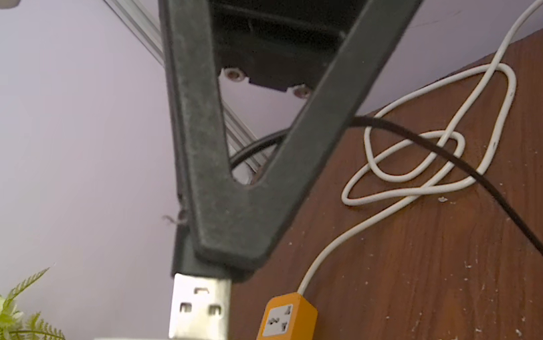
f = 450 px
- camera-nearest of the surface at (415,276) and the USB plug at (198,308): The USB plug at (198,308).
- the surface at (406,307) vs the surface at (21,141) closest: The surface at (406,307).
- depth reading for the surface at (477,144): 50.5 cm.
